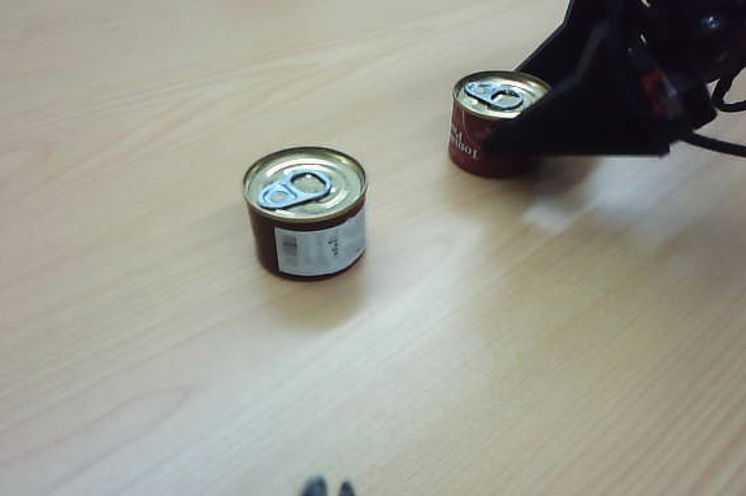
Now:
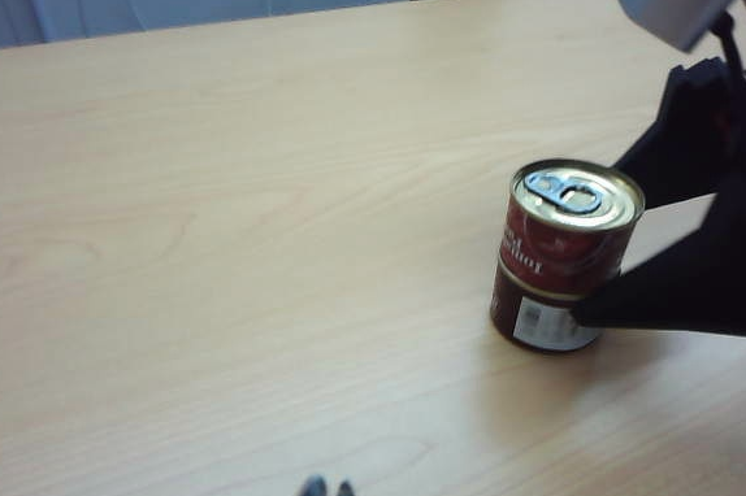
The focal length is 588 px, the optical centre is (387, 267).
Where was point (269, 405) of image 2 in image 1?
[7, 390]
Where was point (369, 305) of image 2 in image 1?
[129, 261]
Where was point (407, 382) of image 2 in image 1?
[170, 334]
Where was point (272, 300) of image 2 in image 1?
[13, 275]
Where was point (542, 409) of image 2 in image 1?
[312, 334]
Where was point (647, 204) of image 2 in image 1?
moved
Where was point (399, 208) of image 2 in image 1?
[167, 153]
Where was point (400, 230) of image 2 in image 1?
[168, 176]
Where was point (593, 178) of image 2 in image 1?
moved
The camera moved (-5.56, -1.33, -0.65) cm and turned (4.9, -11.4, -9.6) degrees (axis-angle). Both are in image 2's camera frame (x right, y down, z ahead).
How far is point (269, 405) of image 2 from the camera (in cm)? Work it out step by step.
Same point in image 1: (7, 390)
Lens distortion: small
Without the rotation = (7, 390) rotated by (-4.9, 11.4, 9.6) degrees = (134, 377)
Shift in x = 134 - 269 = -135 px
Pixels from centre = 134 - 387 = -253 px
Depth = (focal length × move right - pixels from centre × move ahead) / shift = (588 × (-5.56) - (-253) × (-0.65)) / (-135) = (-3269.28 - 164.45) / (-135) = -3433.73 / (-135) = 25.4 cm
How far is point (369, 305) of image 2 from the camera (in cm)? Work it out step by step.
Same point in image 1: (129, 261)
Lens distortion: small
Without the rotation = (129, 261) rotated by (-4.9, 11.4, 9.6) degrees = (259, 279)
Shift in x = 259 - 369 = -110 px
Pixels from centre = 259 - 387 = -128 px
Depth = (focal length × move right - pixels from centre × move ahead) / shift = (588 × (-5.56) - (-128) × (-0.65)) / (-110) = (-3269.28 - 83.2) / (-110) = -3352.48 / (-110) = 30.5 cm
